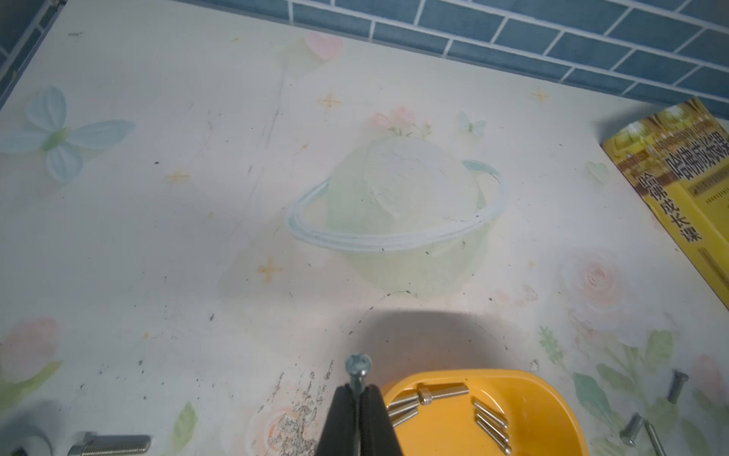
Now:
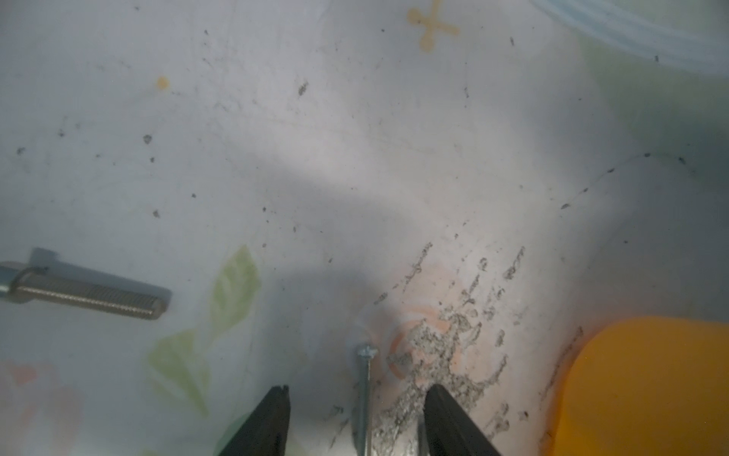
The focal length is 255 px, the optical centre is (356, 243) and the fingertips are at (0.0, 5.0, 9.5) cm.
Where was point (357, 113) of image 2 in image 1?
[238, 320]
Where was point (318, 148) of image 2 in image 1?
[221, 342]
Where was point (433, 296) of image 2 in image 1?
[288, 399]
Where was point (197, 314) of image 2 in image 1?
[166, 444]
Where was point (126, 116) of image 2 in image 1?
[130, 355]
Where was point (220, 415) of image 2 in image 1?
out of view
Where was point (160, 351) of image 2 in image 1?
out of view
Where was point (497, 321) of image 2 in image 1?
[325, 403]
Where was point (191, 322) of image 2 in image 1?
[163, 449]
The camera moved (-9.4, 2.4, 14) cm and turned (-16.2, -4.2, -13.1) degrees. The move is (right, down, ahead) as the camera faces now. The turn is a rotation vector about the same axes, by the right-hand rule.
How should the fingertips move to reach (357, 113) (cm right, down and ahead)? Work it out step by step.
Same point in image 1: (238, 320)
Lens distortion: small, but non-square pixels can throw off triangulation
Depth by eye ~ 10.6 cm
Right of the camera ~ 0.0 cm
Down from the camera ~ -5.1 cm
Offset = (right, down, depth) - fingertips = (0.0, -5.1, 10.6) - (0.0, 5.0, 9.5) = (0.0, -10.1, 1.1) cm
If I closed now, would that point be between the fingertips? no
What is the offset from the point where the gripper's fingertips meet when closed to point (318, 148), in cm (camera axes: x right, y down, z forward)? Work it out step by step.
Same point in image 1: (221, 342)
Lens distortion: small, but non-square pixels can throw off triangulation
Depth by eye ~ 10.3 cm
Right of the camera ~ -1.5 cm
Down from the camera ~ -3.6 cm
Offset = (right, down, depth) - fingertips = (-1.5, -3.6, 10.3) - (0.0, 5.0, 9.5) = (-1.5, -8.6, 0.8) cm
If I closed now, would that point be between the fingertips? no
